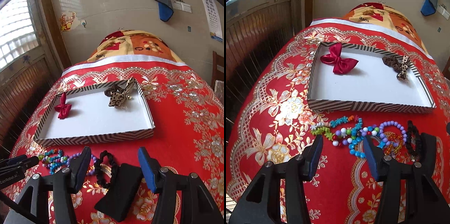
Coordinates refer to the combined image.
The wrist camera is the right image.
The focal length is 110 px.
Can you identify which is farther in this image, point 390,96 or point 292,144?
point 390,96

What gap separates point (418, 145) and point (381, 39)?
0.429 m

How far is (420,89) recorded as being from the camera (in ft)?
0.873

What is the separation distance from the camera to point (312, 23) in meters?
0.385

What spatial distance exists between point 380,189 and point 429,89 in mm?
394

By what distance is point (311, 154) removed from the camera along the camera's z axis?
0.085m

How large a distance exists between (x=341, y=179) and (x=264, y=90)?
266mm

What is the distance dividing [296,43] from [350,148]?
1.361ft

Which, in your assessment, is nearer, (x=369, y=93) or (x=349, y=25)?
(x=369, y=93)

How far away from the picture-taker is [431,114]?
23.6 centimetres

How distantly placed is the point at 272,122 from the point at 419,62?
619 mm

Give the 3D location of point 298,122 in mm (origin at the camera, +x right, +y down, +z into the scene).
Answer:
(-75, 20, 193)

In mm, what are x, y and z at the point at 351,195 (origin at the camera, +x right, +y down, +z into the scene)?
(21, 142, 138)

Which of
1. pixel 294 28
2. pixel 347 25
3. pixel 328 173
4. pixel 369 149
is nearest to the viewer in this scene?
pixel 369 149

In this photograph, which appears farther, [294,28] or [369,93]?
[294,28]

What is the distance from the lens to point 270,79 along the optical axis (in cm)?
24.0

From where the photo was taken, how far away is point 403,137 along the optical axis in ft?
0.637

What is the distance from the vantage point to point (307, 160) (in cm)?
7.8

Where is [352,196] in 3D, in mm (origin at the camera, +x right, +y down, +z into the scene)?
(24, 145, 137)

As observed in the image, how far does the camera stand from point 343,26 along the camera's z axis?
364 mm

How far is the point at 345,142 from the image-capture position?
176mm

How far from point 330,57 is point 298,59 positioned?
105 millimetres

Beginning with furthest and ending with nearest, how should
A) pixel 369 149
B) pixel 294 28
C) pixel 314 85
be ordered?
pixel 294 28 → pixel 314 85 → pixel 369 149
